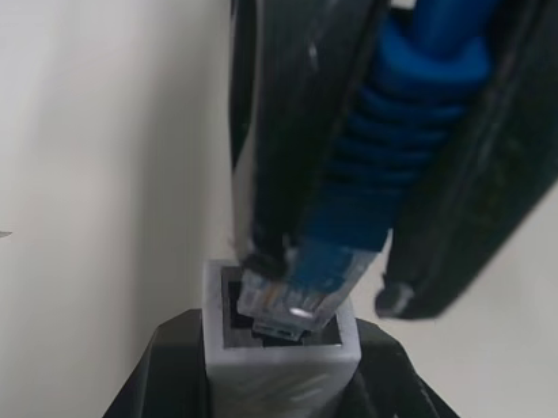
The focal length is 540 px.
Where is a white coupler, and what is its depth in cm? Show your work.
Position in the image: (280, 371)
Opposite edges: (205, 357), (360, 357)
Apparent size = 360 − 205 = 155 px
Real size ≈ 2.0 cm
Depth = focal length × real size / apparent size = 540 × 2.0 / 155 = 7.0 cm
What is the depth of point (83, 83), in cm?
16.0
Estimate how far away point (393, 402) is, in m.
0.066
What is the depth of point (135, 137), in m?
0.148
